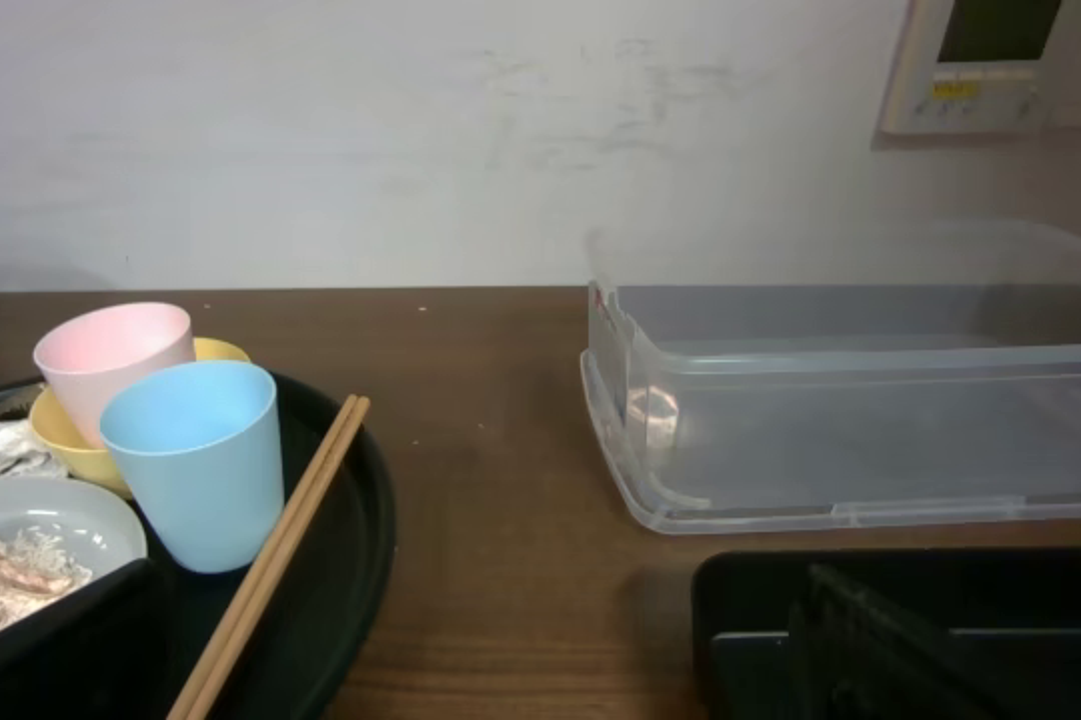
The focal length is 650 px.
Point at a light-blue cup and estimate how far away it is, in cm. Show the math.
Location: (189, 421)
Endpoints: (183, 365), (203, 570)
Size in pixels = sqrt((203 - 183)^2 + (570 - 365)^2) = 206 px
Real size: about 9.9 cm
Distance = focal length * real size / size in pixels = 650 * 9.9 / 206 = 31.2 cm
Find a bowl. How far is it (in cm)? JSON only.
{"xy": [87, 459], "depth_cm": 33.8}
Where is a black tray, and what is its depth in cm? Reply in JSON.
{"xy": [313, 629], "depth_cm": 28.7}
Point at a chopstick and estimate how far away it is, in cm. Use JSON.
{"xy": [219, 657], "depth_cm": 26.4}
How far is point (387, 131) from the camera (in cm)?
55.8
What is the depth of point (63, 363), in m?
0.336
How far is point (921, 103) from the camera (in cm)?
52.3
